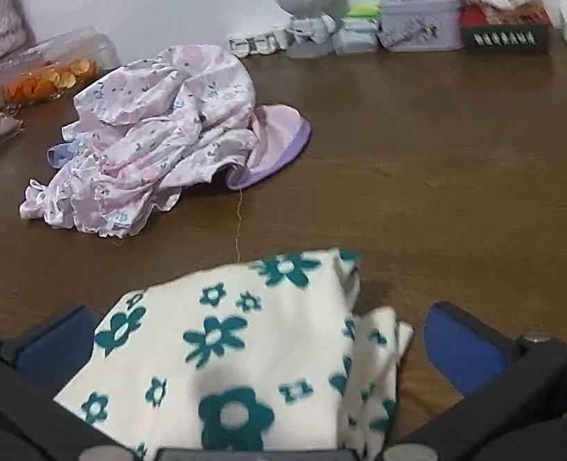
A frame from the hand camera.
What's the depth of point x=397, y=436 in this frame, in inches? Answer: Estimated at 8.8 in.
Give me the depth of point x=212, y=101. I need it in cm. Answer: Estimated at 49.6 cm.
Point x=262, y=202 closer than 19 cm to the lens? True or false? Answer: False.
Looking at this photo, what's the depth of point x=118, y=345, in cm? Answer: Close to 23.4 cm.
